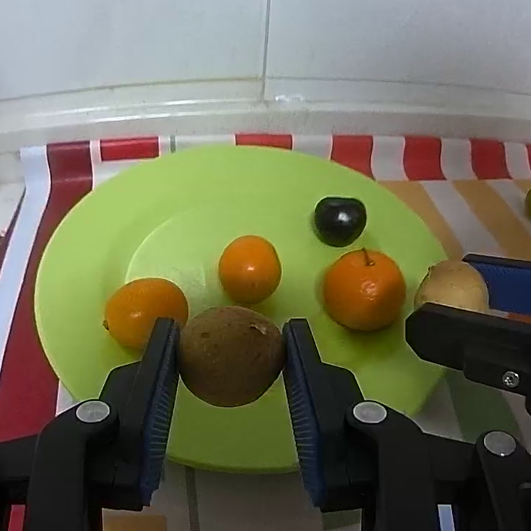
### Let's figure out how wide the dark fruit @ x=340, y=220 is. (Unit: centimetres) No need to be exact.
3 cm

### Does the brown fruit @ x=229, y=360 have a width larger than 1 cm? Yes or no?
yes

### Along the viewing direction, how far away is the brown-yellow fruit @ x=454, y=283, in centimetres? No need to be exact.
12 cm

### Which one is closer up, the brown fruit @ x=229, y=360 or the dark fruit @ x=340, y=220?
the brown fruit

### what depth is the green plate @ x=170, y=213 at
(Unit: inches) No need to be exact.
10 in

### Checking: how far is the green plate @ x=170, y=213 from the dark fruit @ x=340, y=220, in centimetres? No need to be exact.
10 cm

